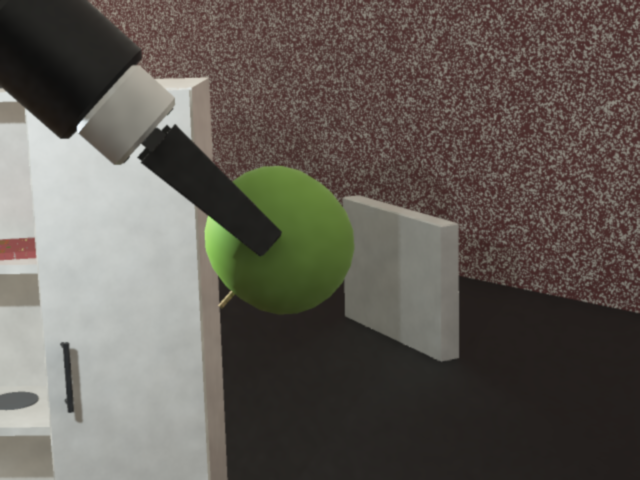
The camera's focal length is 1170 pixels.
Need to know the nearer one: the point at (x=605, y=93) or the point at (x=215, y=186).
the point at (x=215, y=186)
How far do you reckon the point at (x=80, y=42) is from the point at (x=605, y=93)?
347 centimetres
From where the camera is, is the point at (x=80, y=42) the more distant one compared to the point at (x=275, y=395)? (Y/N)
N
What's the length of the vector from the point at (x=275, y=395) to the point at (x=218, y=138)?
241 centimetres
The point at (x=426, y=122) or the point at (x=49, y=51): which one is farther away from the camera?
the point at (x=426, y=122)
